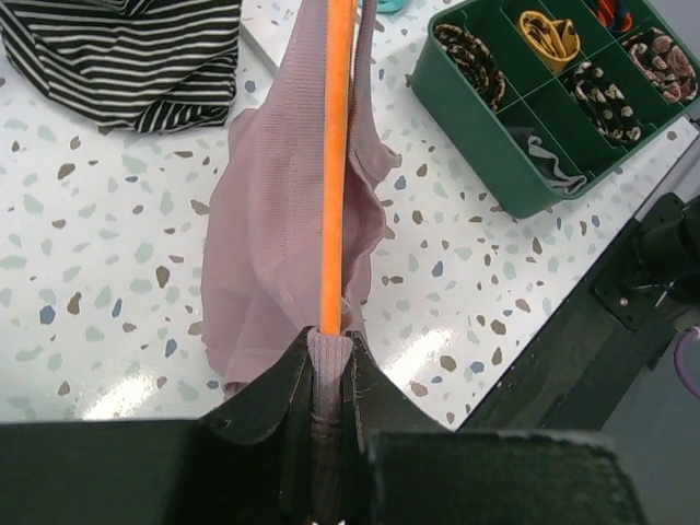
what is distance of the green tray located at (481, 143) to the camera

451mm.

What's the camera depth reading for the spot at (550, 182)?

438mm.

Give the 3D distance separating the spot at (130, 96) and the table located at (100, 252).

141mm.

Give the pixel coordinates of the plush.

Can't see any plush.

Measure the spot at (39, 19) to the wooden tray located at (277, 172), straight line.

Wooden tray not found.

